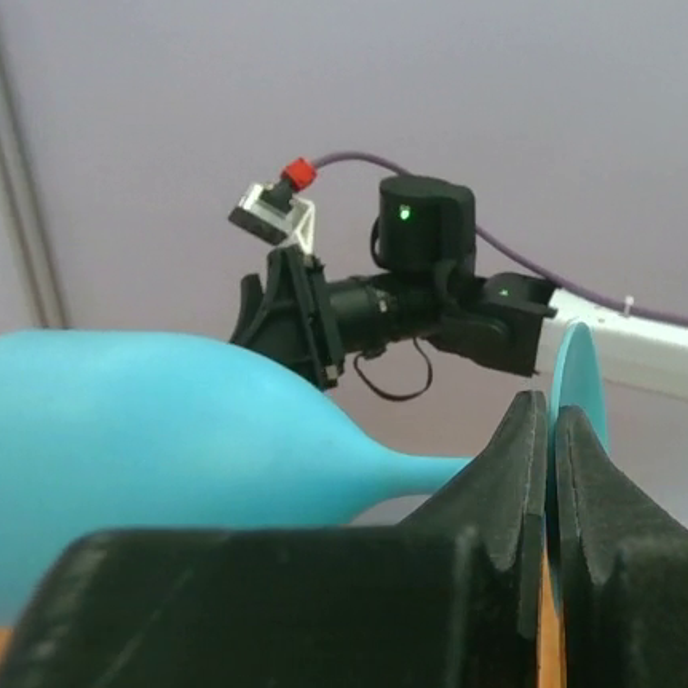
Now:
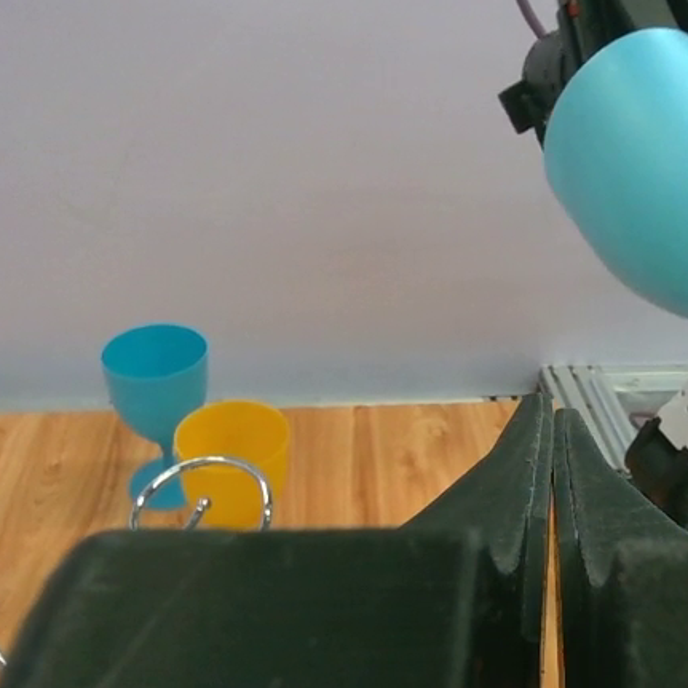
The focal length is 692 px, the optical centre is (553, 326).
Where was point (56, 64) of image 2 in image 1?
[205, 260]
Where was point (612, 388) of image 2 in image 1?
hidden
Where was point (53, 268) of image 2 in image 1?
hidden
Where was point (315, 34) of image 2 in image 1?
hidden
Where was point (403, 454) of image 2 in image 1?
hidden
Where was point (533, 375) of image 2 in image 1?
hidden
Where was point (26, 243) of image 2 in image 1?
hidden
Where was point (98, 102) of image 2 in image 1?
[232, 286]
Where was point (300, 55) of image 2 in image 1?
hidden
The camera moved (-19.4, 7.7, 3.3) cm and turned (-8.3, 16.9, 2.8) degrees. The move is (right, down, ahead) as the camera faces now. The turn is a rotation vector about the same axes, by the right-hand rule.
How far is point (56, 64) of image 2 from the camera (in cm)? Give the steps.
Match in image 1: (205, 260)
Lens distortion: too large to triangulate
Depth by eye ≈ 61.7 cm
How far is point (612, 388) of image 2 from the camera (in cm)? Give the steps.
Match in image 1: hidden, so can't triangulate
Depth by eye ≈ 96.8 cm
